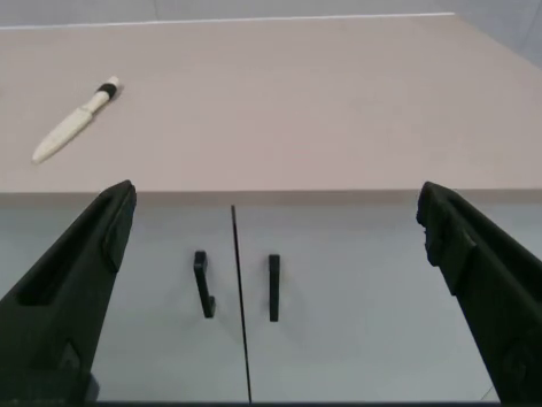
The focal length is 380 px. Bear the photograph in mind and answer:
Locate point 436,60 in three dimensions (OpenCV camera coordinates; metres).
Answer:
(0.246, -0.213, 0.569)

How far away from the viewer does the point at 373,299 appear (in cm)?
43.1

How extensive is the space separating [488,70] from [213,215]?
0.460 meters

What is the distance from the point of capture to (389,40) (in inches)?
25.05

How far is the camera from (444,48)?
0.608 meters

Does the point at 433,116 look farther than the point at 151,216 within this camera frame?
Yes

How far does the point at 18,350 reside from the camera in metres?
0.062

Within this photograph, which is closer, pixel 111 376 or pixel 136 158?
pixel 136 158

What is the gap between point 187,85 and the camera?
49.9 centimetres

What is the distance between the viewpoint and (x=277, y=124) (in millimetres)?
422

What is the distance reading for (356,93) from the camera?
479 millimetres

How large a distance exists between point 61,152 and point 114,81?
16.2 cm

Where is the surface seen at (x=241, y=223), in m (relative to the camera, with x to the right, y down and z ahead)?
(-0.028, 0.019, 0.352)

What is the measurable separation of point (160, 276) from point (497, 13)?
0.840 metres

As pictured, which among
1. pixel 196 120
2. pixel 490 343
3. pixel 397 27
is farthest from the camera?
pixel 397 27

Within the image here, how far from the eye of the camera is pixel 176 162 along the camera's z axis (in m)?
0.367

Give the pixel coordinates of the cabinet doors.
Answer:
[347,294]

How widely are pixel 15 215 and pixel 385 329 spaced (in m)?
0.434
